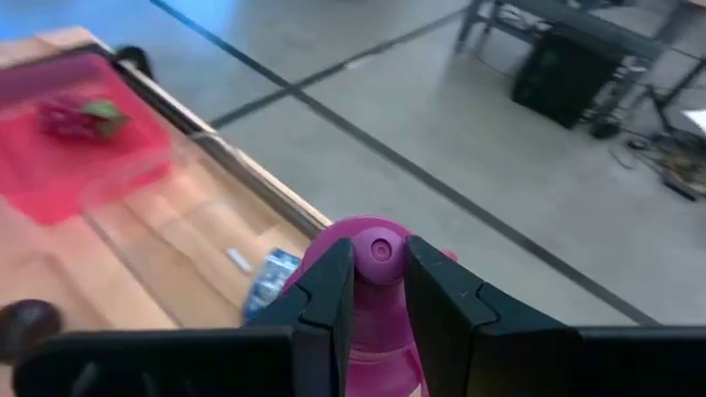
What's the camera depth reading for the point at 556,324 in m?
0.06 m

What is the depth value of the point at 127,212 in m?
0.47 m

the depth at the point at 368,205 in m?
1.65 m

How far away does the point at 370,74 sit from the point where this was shot in m?
2.43 m

Next, the distance between the point at 414,193 and the point at 370,74. Use m.
1.07 m

The point at 559,148 is how far from the camera in m?
2.21 m

How far does the point at 456,272 lie from the point of view of this shot in m?
0.08 m

Camera-to-point at 414,193 range in m?
1.75 m

